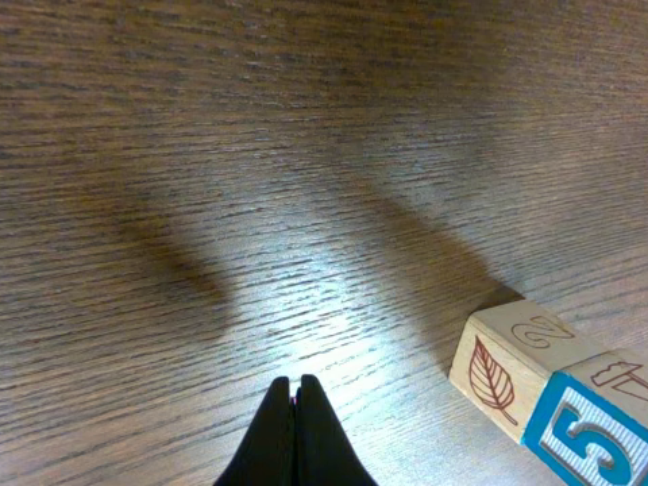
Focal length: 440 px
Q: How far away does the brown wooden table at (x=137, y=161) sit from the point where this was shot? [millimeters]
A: I'd say 76 mm.
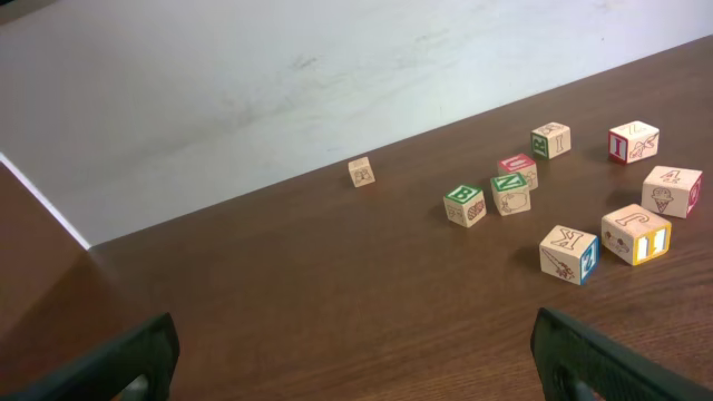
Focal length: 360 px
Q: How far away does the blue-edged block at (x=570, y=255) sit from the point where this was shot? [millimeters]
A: I'd say 267 mm.
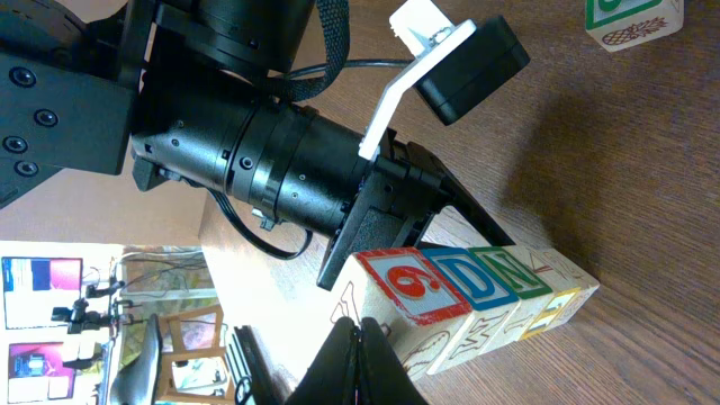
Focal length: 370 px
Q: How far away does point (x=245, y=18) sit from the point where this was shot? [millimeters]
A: I'd say 148 mm.
